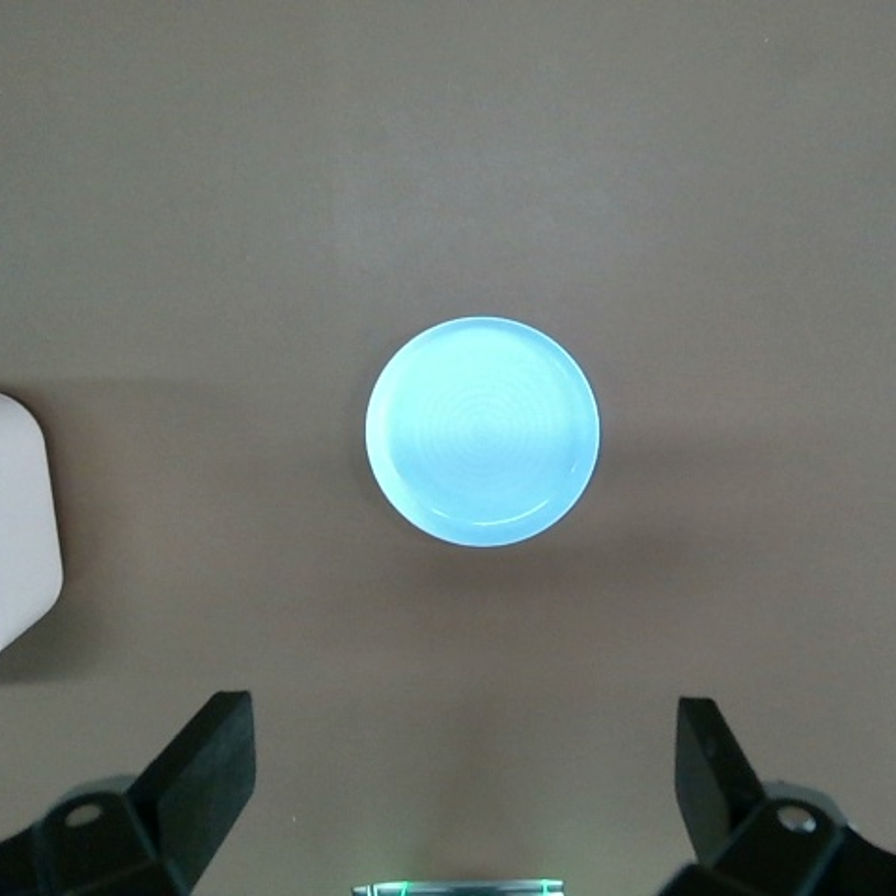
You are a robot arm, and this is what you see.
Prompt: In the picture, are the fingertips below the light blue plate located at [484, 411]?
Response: Yes.

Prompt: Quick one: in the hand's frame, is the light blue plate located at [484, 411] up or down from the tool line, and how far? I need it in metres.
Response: 0.042 metres up.

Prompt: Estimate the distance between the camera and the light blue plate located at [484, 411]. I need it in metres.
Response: ~0.586 metres.

